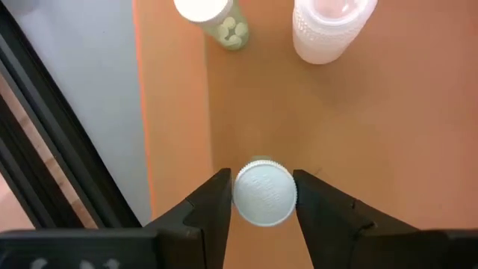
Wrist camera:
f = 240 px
> How wide is the white-capped bottle at <264, 192>, so I know how far to open the claw? Report lengths in metres.
0.026 meters
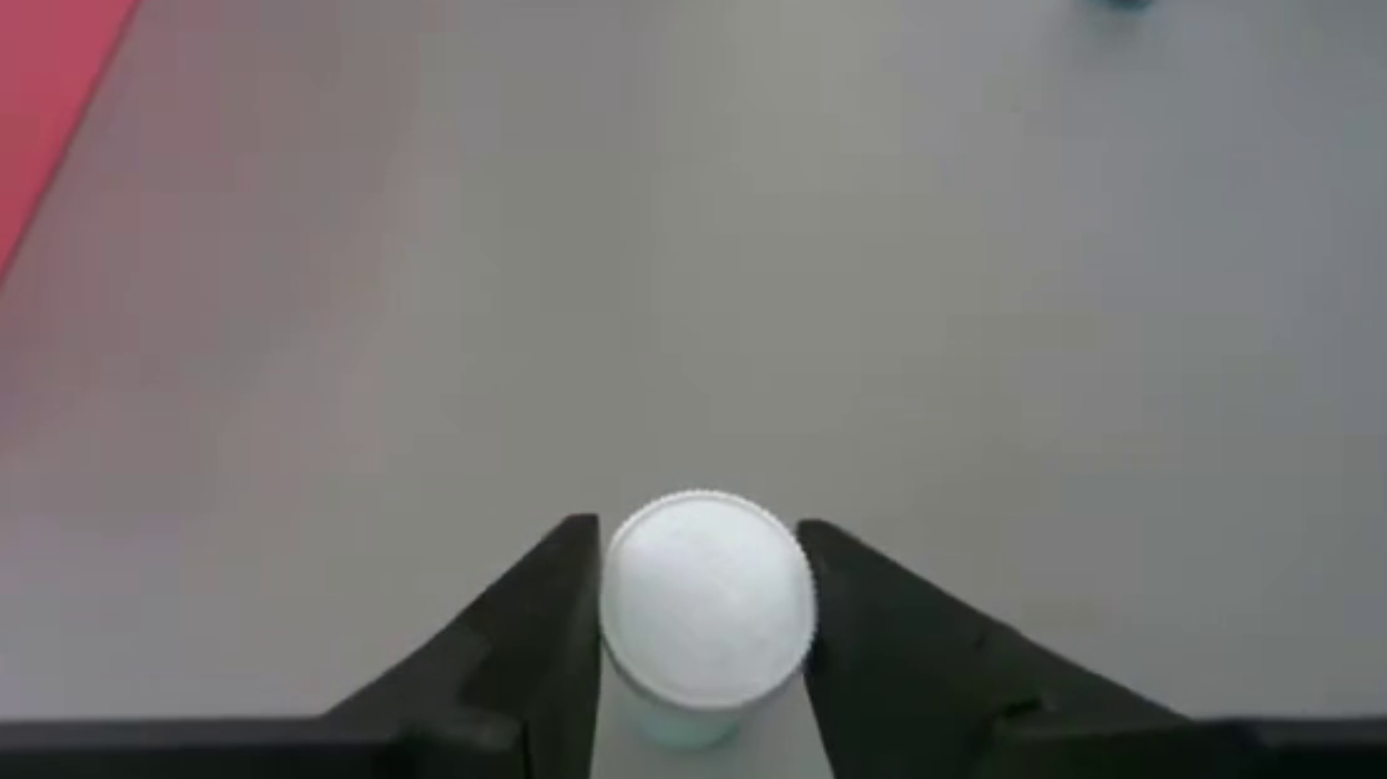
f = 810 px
> How wide is the white-capped medicine bottle at <702, 602>, so I know how far to open the claw? Report lengths in metres.
0.026 meters
